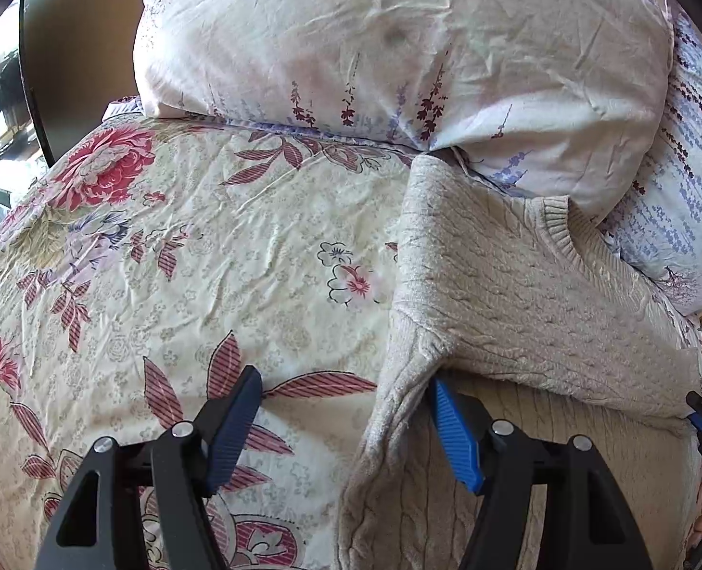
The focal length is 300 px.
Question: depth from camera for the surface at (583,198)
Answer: 19.8 cm.

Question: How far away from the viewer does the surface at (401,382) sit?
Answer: 10.7 cm.

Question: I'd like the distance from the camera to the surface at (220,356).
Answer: 11.9 cm.

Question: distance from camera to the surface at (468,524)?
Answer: 8.7 cm.

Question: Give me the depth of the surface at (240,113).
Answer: 21.1 cm.

